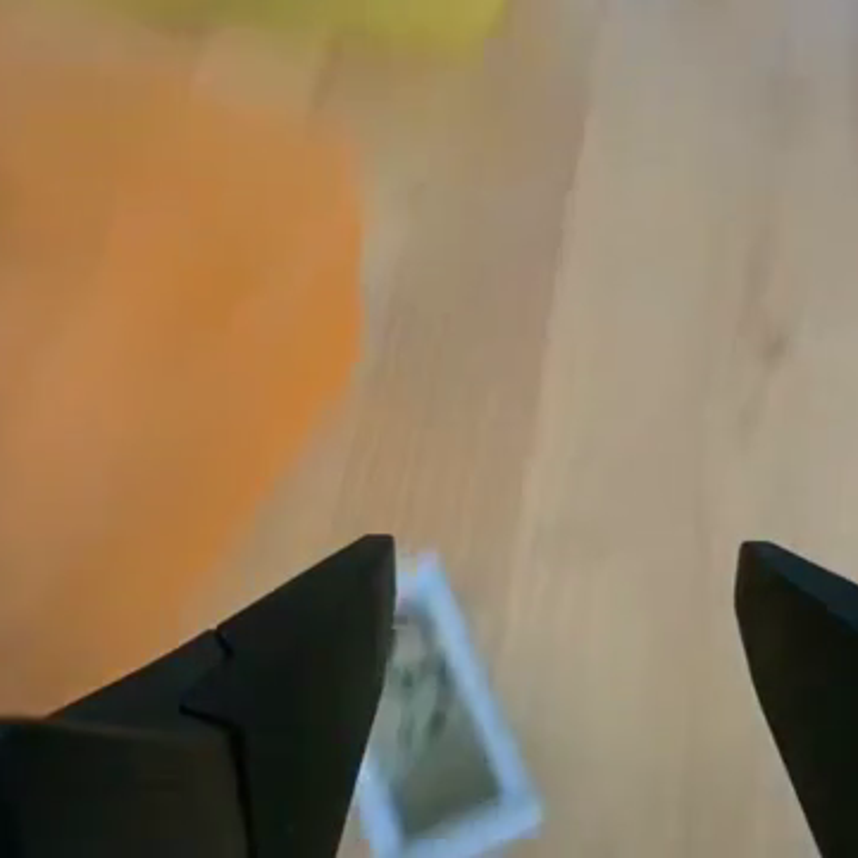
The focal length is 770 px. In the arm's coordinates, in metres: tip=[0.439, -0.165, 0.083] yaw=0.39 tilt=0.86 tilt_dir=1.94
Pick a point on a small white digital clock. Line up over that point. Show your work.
Small white digital clock: at (434, 732)
Where the gripper would land: (526, 693)
Error right in the image ≈ -0.021 m
Error up in the image ≈ -0.010 m
Image right, in the arm's axes = (cos(yaw), sin(yaw)) = (cos(0.39), sin(0.39)) = (0.925, 0.380)
Image up, in the arm's axes = (-sin(yaw), cos(yaw)) = (-0.380, 0.925)
Move = error right × image right + error up × image up = -0.021 × (0.925, 0.380) + (-0.010) × (-0.380, 0.925) = (-0.016, -0.017) m
Goal = tip + move = (0.439, -0.165) + (-0.016, -0.017) = (0.423, -0.182) m
Length of the move = √((-0.016)² + (-0.017)²) = 0.023 m
Lined up before moving (within 0.02 m)? 0.023 ≥ 0.02, so no
